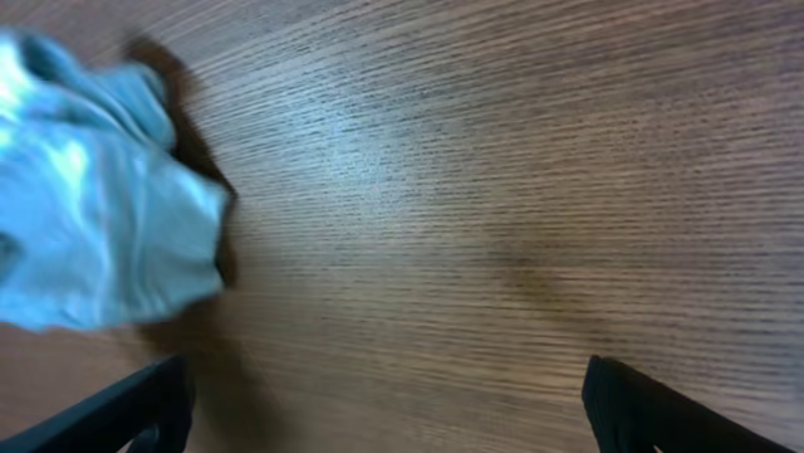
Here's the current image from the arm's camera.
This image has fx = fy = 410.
<question>Is the fingertip distance to the garment @ (113, 214) shorter than 10cm? Return JSON.</question>
<answer>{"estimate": false}</answer>
